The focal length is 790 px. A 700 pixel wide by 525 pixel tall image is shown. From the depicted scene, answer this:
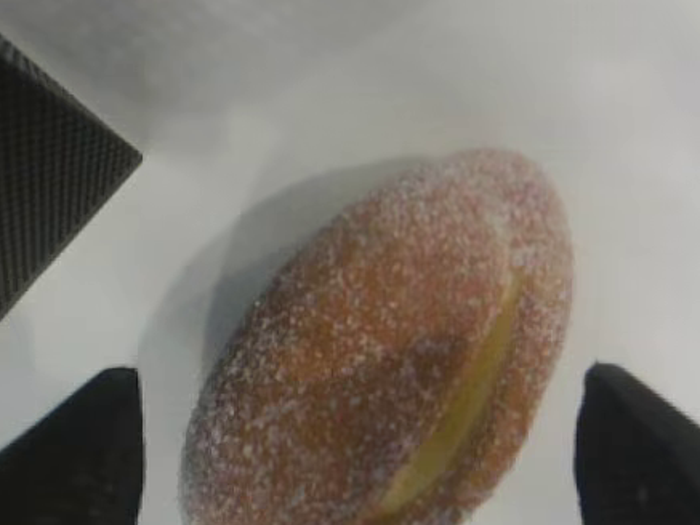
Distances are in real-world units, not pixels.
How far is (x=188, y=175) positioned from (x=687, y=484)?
0.155 metres

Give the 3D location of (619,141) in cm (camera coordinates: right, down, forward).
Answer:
(7.2, -3.2, 21.0)

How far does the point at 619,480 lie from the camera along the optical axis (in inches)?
4.11

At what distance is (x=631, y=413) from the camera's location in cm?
10.1

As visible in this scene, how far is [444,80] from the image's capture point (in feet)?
0.692

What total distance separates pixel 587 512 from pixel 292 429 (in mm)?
54

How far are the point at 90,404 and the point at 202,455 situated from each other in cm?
5.7

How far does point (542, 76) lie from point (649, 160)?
36 mm

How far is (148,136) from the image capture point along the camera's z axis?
0.694ft

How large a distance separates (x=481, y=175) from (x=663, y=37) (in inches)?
3.26

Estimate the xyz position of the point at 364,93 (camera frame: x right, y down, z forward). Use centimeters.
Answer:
(0.4, -4.6, 21.1)

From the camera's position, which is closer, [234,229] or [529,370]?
[529,370]

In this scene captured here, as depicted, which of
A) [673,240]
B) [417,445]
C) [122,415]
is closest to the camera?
[122,415]

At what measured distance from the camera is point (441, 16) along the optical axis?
21.2 centimetres

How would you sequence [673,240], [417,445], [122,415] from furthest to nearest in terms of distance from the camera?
[673,240] → [417,445] → [122,415]

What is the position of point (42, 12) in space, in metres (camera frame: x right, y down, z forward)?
(-0.084, -0.069, 0.213)

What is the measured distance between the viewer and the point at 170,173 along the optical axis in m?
0.211

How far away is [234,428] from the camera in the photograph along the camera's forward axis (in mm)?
151

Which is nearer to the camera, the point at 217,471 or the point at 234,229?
the point at 217,471

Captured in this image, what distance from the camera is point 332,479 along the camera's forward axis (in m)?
0.148

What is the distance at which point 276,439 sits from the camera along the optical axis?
0.485ft

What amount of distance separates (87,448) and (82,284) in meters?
0.118
